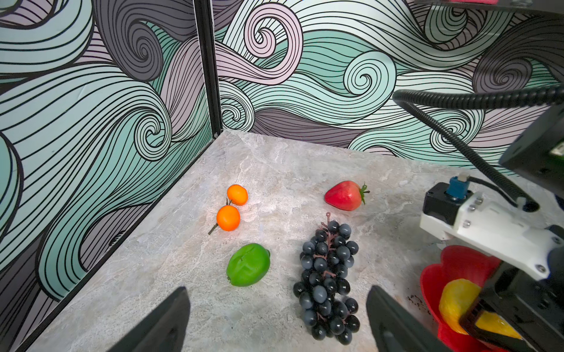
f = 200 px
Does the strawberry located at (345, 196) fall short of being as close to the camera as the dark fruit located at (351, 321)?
yes
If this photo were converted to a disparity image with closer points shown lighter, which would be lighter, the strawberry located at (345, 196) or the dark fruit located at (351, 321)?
the dark fruit
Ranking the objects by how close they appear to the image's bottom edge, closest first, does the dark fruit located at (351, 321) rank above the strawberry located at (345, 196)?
yes
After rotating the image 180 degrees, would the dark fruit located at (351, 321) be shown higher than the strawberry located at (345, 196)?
yes
